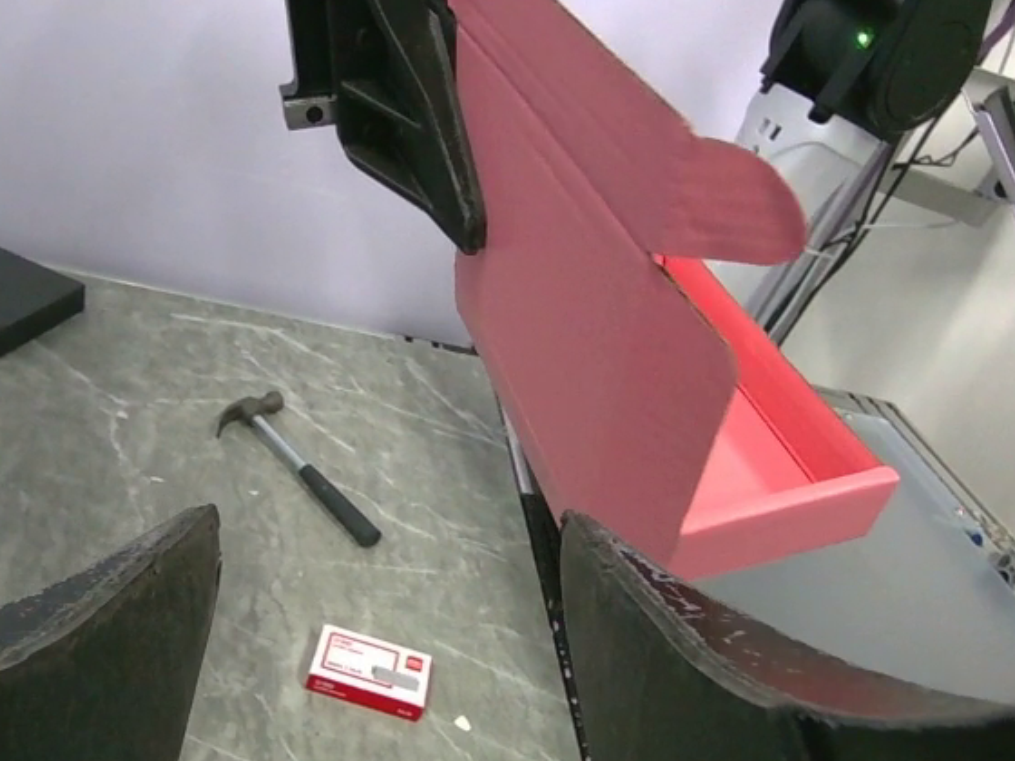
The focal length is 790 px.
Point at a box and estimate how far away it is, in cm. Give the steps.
Pixel: (372, 671)
Endpoints: (313, 655), (426, 689)
Size in the image = √((426 - 313)² + (689 - 655)²) = 118 px
Physical size ≈ 6.8 cm
Distance from the camera = focal length × physical size / size in the image = 790 × 6.8 / 118 = 45.5 cm
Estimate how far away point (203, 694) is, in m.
0.429
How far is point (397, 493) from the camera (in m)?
0.607
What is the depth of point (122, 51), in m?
0.667
